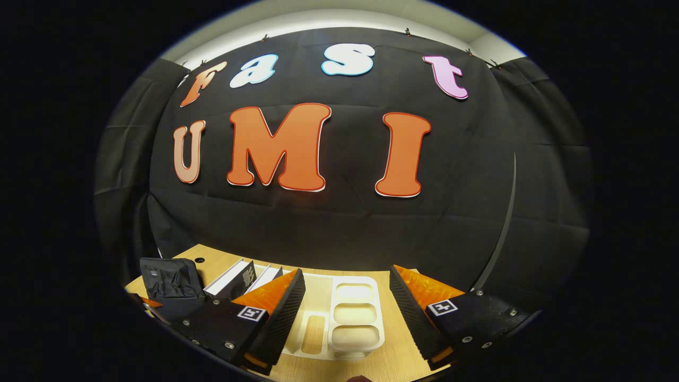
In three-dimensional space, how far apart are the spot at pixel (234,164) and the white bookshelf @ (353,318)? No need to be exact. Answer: Around 0.59m.
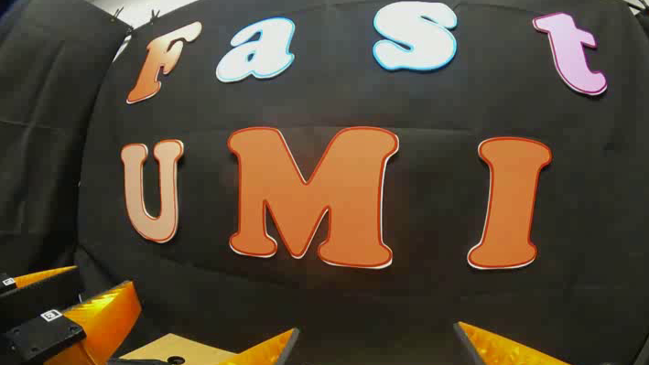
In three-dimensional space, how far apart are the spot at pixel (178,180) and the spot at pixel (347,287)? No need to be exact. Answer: Around 0.49m.
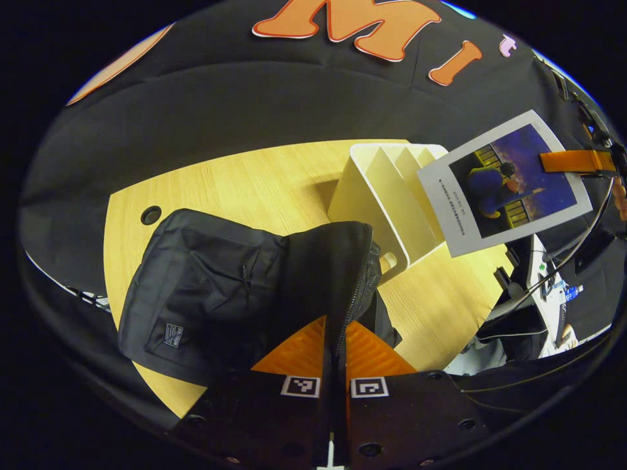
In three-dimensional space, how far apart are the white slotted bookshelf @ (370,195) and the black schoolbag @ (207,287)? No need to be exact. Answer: Around 0.31m.
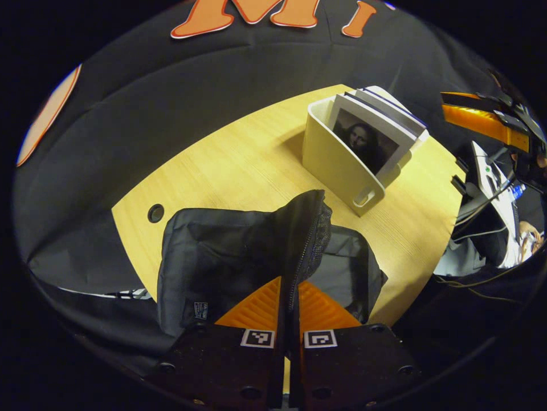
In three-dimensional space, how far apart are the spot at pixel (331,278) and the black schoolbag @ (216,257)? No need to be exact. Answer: Around 0.23m.
